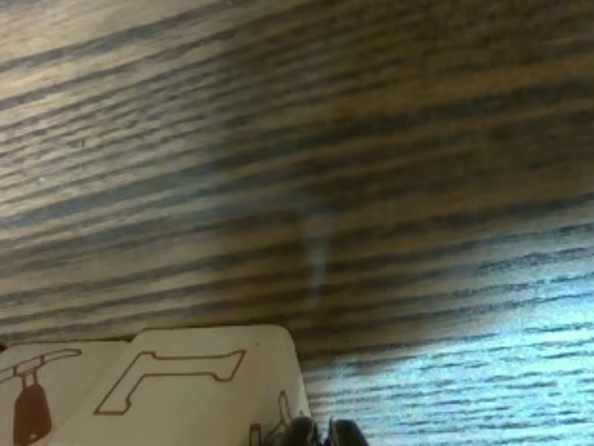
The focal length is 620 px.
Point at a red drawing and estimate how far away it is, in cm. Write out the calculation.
Pixel: (155, 364)
Opposite edges: (111, 389), (236, 351)
Apparent size = sqrt((236 - 111)^2 + (389 - 351)^2) = 131 px
Real size: about 2.1 cm
Depth = focal length * real size / apparent size = 620 * 2.1 / 131 = 9.9 cm
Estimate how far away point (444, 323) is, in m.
0.100
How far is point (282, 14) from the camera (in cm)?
8.5
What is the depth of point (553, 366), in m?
0.099
